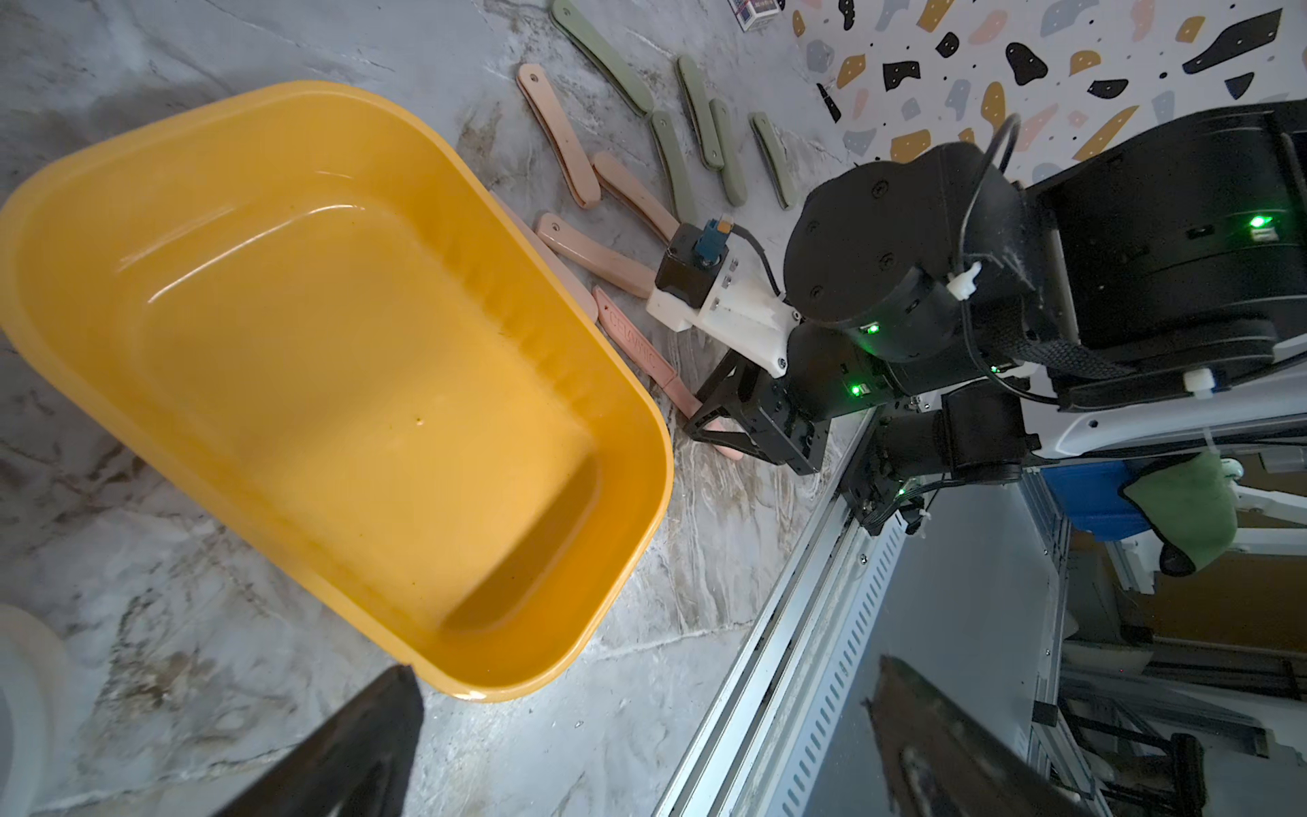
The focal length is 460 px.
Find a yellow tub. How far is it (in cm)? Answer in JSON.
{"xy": [274, 287], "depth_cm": 21.6}
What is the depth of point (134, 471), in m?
0.185
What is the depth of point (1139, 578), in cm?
102.0
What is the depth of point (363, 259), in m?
0.240
